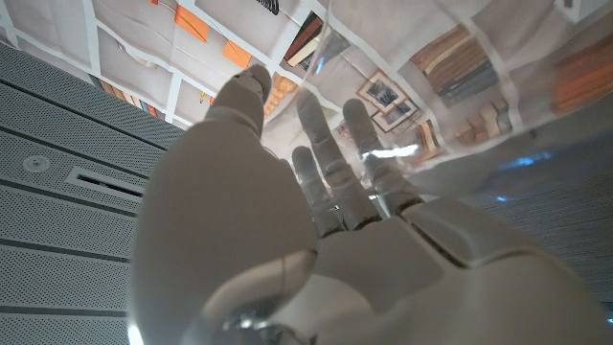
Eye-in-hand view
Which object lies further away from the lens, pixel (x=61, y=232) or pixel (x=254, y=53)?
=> pixel (x=61, y=232)
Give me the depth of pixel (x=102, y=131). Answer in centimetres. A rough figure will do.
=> about 112 cm
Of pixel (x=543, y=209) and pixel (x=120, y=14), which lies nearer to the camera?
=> pixel (x=120, y=14)
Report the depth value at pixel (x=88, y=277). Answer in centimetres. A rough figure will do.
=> about 92 cm
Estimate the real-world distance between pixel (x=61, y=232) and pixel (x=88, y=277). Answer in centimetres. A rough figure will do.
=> about 21 cm
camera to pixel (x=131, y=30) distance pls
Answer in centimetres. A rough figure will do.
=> about 44 cm
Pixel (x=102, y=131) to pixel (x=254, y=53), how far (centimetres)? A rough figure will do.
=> about 115 cm
